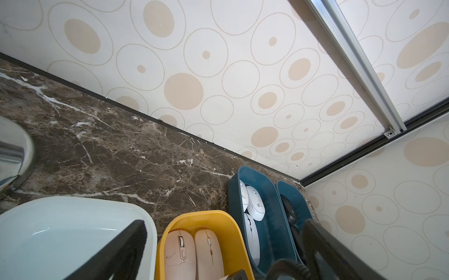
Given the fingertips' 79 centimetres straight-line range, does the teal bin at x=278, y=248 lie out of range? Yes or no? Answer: no
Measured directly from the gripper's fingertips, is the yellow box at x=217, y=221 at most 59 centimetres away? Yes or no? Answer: yes
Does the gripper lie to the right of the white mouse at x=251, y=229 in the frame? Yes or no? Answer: no
